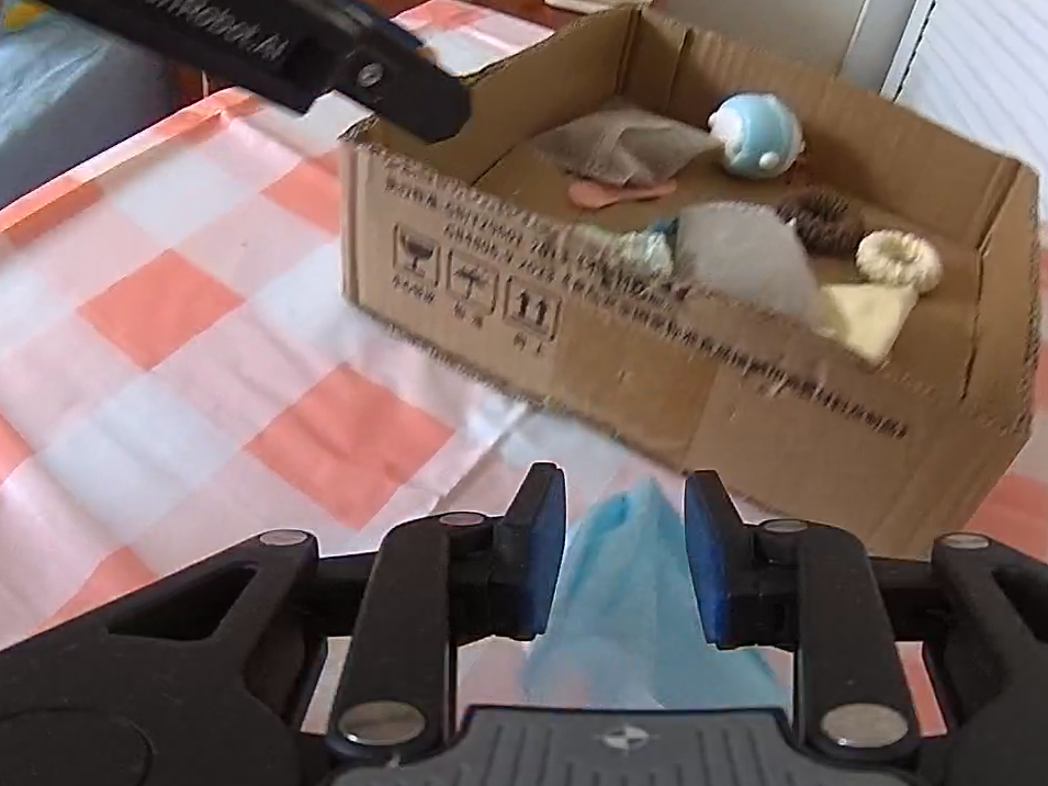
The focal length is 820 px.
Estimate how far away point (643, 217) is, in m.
0.38
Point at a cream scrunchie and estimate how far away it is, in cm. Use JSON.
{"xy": [900, 260], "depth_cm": 41.0}
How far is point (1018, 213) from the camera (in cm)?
38.7
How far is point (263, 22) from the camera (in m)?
0.11
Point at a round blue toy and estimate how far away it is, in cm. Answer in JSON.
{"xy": [759, 136], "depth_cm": 42.1}
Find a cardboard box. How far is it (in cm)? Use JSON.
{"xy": [461, 245], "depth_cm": 27.8}
